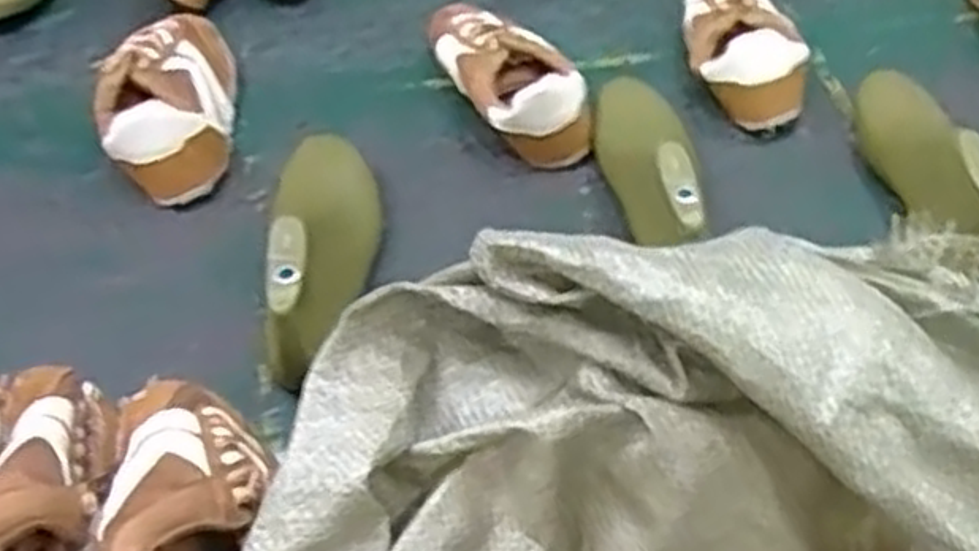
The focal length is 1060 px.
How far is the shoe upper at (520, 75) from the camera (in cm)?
91.8
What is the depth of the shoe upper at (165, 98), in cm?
88.9
